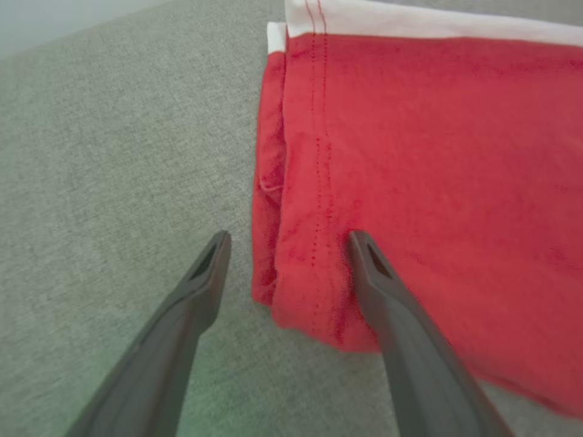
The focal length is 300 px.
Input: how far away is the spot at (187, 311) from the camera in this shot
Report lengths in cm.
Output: 7.7
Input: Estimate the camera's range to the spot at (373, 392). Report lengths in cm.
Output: 10.3
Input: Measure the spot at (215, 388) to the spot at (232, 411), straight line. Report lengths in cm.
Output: 1.0
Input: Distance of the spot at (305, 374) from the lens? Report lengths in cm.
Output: 10.5
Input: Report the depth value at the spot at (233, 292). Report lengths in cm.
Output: 11.5
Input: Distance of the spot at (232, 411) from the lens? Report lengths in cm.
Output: 9.9
